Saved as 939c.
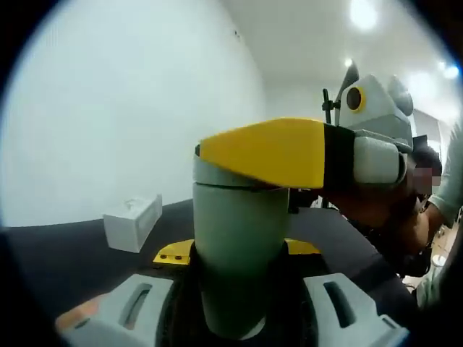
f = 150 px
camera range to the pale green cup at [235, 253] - 7.3 cm
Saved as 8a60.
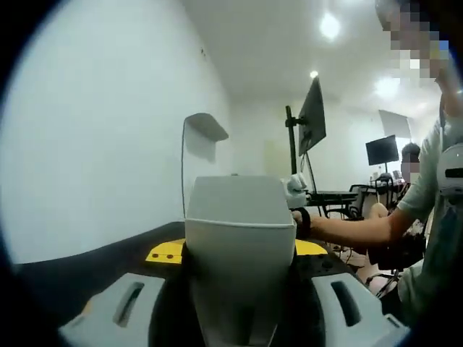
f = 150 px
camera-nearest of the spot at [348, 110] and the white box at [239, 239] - the white box at [239, 239]
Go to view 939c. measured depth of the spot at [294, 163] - 4.8 cm
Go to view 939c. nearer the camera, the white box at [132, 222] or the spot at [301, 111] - the white box at [132, 222]
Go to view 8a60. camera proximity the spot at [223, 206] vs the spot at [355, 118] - the spot at [223, 206]
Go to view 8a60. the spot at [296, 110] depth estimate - 229.7 cm
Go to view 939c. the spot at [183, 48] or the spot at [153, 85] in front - the spot at [153, 85]
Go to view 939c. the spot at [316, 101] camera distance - 201.5 cm
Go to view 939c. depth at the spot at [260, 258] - 7.4 cm
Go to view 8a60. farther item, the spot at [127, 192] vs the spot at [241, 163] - the spot at [241, 163]
